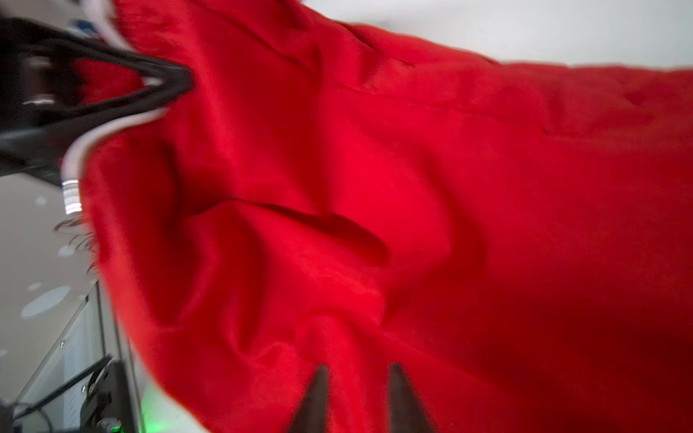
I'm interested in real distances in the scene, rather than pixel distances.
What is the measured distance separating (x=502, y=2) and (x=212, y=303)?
0.325 meters

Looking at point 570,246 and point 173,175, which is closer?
point 570,246

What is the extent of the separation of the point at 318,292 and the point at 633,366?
0.160 meters

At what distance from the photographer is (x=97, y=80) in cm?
16.7

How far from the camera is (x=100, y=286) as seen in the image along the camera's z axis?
484 mm

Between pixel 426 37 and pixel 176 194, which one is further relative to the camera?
pixel 426 37

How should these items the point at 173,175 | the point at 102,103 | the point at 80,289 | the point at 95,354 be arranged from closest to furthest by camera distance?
1. the point at 102,103
2. the point at 173,175
3. the point at 95,354
4. the point at 80,289

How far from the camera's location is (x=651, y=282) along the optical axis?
115mm

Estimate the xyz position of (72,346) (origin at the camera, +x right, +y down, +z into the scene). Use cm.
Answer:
(-43.7, 19.4, 44.7)

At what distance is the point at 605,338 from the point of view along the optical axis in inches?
4.60

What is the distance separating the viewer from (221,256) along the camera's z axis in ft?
0.584

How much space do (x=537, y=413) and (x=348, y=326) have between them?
10.2 centimetres

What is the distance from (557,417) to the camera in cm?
11.3

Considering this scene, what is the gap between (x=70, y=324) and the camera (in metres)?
0.487

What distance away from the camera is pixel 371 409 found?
147 millimetres

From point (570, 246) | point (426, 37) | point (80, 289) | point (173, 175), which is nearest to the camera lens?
point (570, 246)

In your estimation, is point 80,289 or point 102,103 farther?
point 80,289

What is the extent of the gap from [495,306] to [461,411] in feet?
0.168

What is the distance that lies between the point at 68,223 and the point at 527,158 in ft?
2.027

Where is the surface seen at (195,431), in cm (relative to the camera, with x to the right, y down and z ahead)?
(-13.5, 18.1, 24.5)

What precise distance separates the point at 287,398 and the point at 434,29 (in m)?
0.327

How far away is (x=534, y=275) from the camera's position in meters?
0.138

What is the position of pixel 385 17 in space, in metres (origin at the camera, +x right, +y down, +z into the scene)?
(0.047, -0.222, 0.324)
